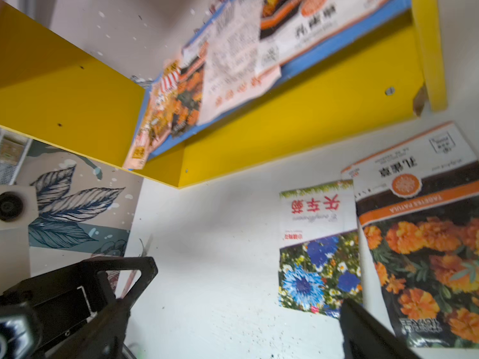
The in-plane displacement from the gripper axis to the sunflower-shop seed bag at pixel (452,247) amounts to 0.191 metres right and 0.040 metres down.
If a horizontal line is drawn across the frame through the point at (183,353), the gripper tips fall above it.
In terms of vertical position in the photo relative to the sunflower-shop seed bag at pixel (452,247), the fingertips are further down.
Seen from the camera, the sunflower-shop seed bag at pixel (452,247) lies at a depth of 0.187 metres.
